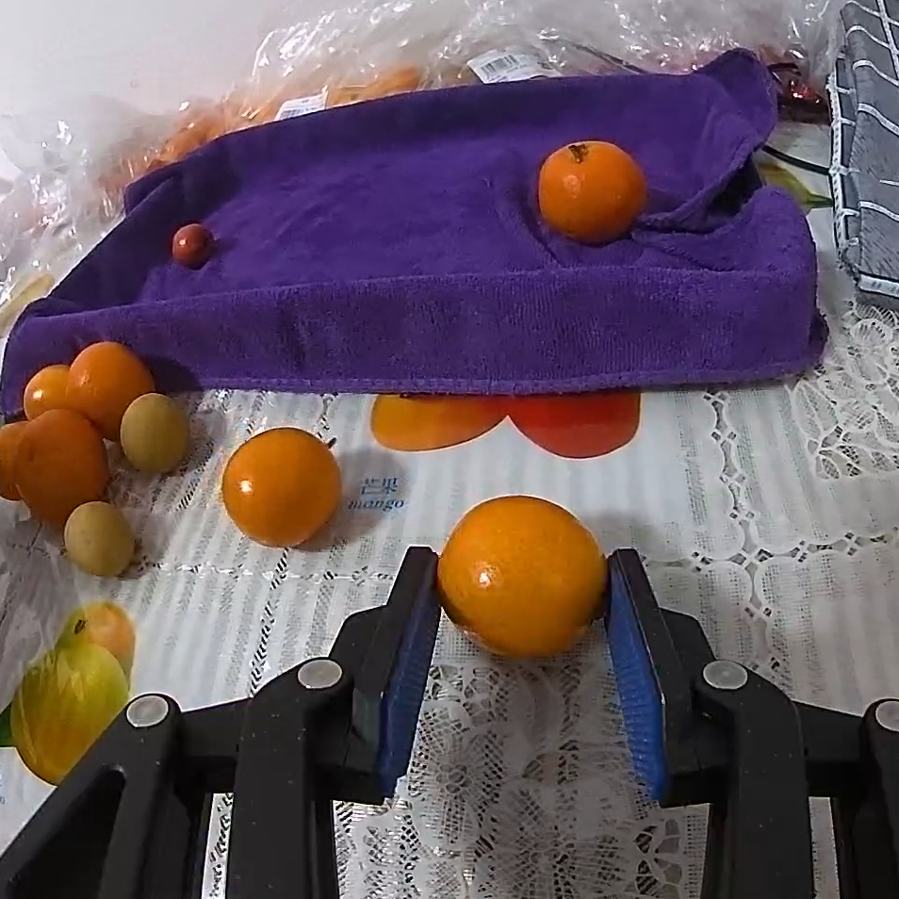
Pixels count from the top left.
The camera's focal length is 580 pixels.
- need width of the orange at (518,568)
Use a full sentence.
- For the orange at (518,568), the width is 3.2 centimetres.
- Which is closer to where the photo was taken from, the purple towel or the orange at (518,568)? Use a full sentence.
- Comparing the purple towel with the orange at (518,568), the nearer to the camera is the orange.
